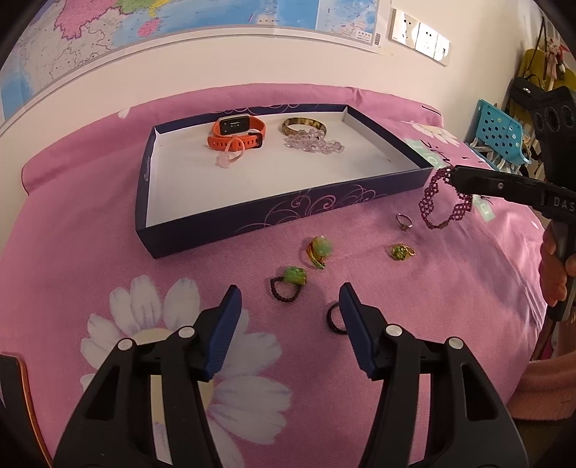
> How far away from the viewer does the surface at (265, 86) sit in cm? Round it. Number only.
32
> Is it the case that the tray at (251, 223) is closer to the camera than the surface at (400, 406)?
no
> Along the viewing direction, how far away is the surface at (409, 109) in cm? Round it. Number only.
44
> How much is the distance from the surface at (155, 171) to the tray at (251, 223) in cm? Round it. Number only.
14
> Less than 3 cm between the lens and the surface at (264, 421)?
no
